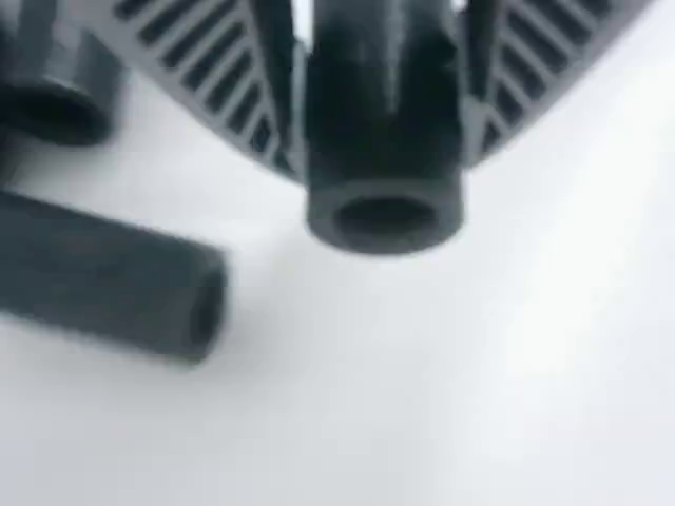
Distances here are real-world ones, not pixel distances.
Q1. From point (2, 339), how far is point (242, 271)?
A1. 102 mm

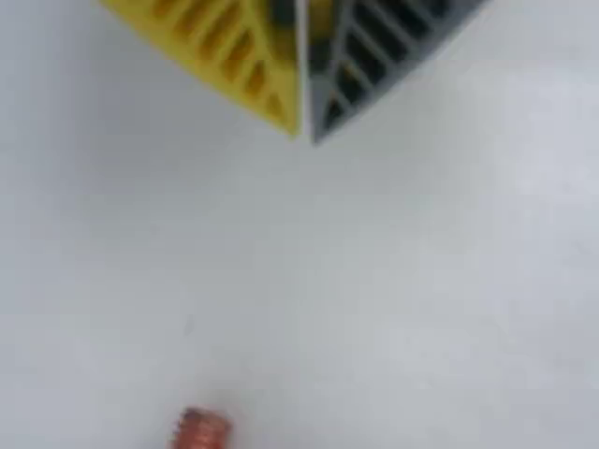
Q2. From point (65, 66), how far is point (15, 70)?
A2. 21 mm

